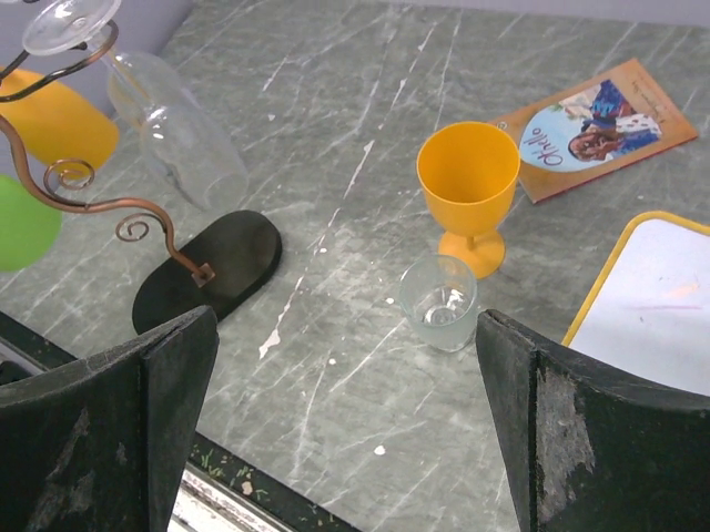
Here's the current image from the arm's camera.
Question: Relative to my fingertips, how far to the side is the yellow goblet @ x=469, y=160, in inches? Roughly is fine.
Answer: About 4 inches to the right.

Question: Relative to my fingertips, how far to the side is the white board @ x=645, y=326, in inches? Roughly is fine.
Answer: About 9 inches to the right.

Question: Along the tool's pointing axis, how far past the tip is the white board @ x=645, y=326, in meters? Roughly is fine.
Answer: 0.10 meters in the pointing direction.

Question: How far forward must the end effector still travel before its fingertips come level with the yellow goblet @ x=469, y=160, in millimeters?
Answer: 245 millimeters forward.

